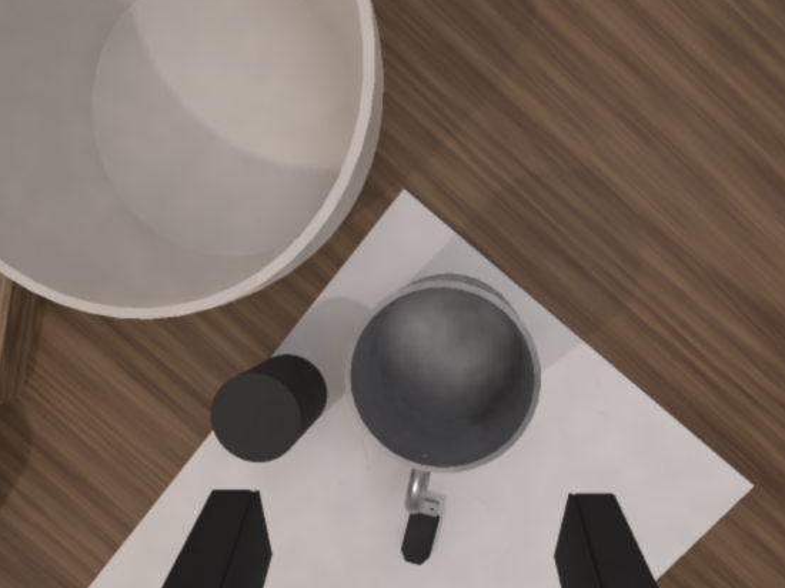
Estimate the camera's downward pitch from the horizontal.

81 deg

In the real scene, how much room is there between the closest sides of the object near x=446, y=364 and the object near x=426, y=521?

0.026 meters

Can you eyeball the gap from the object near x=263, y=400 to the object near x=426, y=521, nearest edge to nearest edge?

0.079 meters

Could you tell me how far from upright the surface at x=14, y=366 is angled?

0 deg

